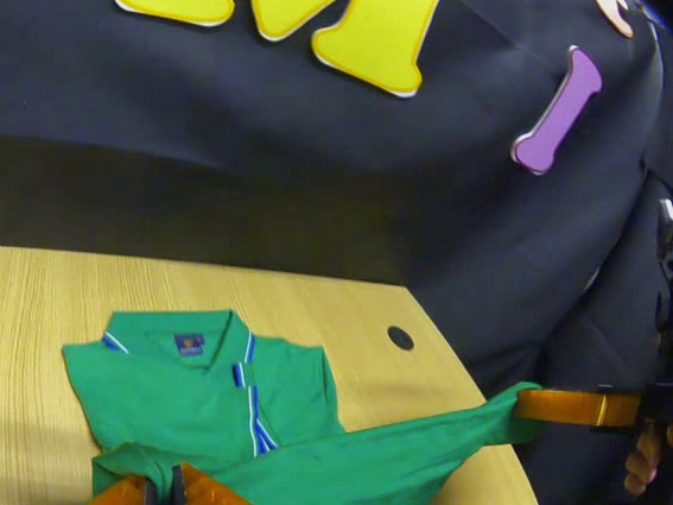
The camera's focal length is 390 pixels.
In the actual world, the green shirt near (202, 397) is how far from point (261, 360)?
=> About 7.8 cm.
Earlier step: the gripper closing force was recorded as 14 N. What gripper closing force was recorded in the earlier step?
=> The recorded gripper closing force was 14 N.
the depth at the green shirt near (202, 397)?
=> About 27.4 cm.
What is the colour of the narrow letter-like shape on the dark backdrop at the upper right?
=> Purple.
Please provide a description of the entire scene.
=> A green shirt with blue and white trim lies on a light wooden table, and its sleeve extends towards an orange gripper at the right. Further orange gripper fingers are visible at the bottom of the view. Behind the table hangs a dark covering decorated with yellow and purple letter-like shapes.
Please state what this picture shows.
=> The picture shows a green collared shirt on a wooden table, with orange gripper fingers at its lower edge and one sleeve stretched out to the right.
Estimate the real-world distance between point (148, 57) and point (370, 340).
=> About 40.9 cm.
